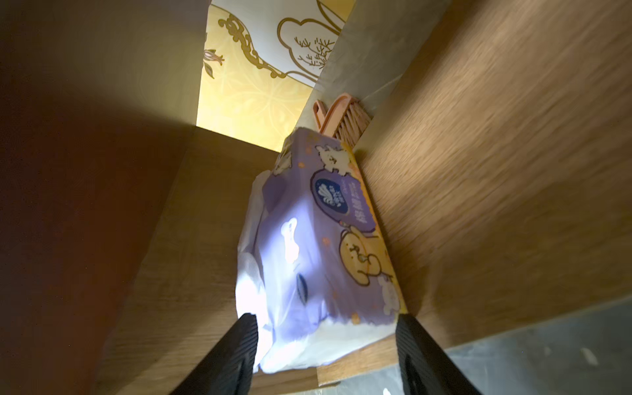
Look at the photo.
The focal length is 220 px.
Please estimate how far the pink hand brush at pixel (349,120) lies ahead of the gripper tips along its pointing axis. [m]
0.186 m
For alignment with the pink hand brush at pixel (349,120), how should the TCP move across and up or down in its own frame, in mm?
Right: 27 mm, up: 52 mm
